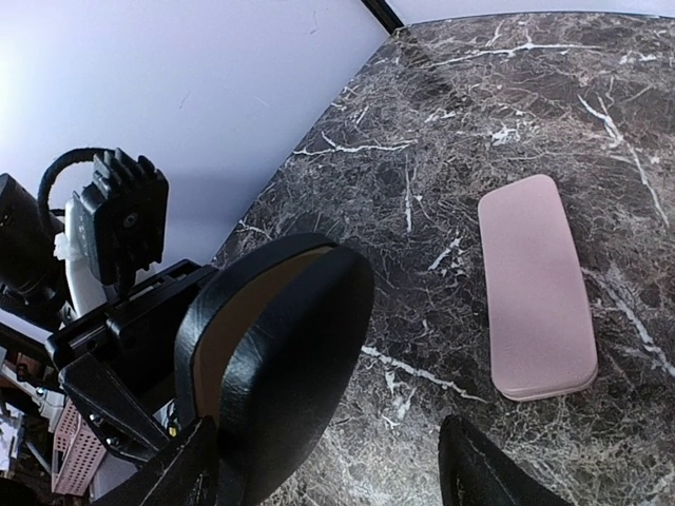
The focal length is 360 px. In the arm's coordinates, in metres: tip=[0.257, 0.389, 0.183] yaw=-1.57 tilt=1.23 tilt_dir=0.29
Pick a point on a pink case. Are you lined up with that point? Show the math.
Pink case: pixel (542, 342)
Spot straight below the gripper: (493, 459)
Error right in the picture ~ 0.053 m
Error up in the picture ~ 0.060 m
Picture right, in the arm's axes = (cos(yaw), sin(yaw)) = (cos(-1.57), sin(-1.57)) = (0.001, -1.000)
Picture up, in the arm's axes = (-sin(yaw), cos(yaw)) = (1.000, 0.001)
Move = error right * picture right + error up * picture up = 0.053 * (0.001, -1.000) + 0.060 * (1.000, 0.001) = (0.060, -0.053) m
Goal = tip + move = (0.257, 0.389) + (0.060, -0.053) = (0.317, 0.336) m
Length of the move = sqrt(0.060**2 + (-0.053)**2) = 0.080 m
Lined up (within 0.02 m)? 0.080 >= 0.02, so no
